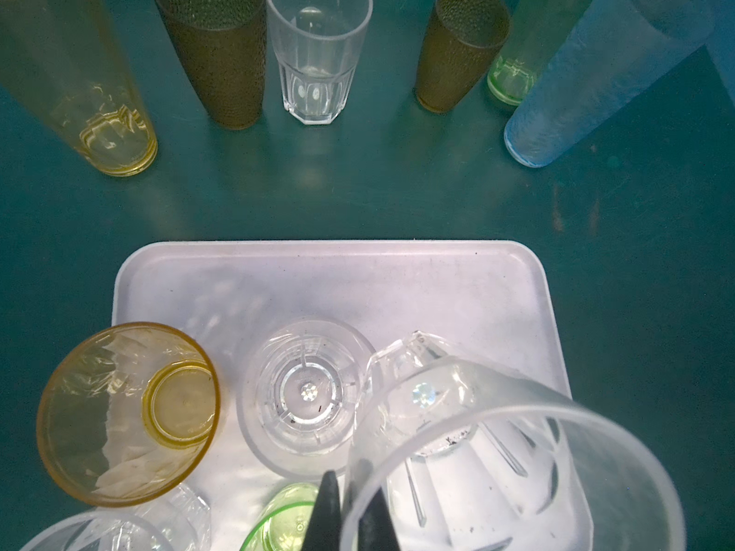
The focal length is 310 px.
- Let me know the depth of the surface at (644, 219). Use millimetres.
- It's 385 mm away.
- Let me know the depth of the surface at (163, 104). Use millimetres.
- It's 294 mm away.
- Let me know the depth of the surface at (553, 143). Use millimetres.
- It's 331 mm away.
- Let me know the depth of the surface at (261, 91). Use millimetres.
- It's 281 mm away.
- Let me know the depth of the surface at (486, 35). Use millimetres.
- It's 311 mm away.
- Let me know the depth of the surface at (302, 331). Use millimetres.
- It's 257 mm away.
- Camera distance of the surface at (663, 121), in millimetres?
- The surface at (663, 121) sits about 443 mm away.
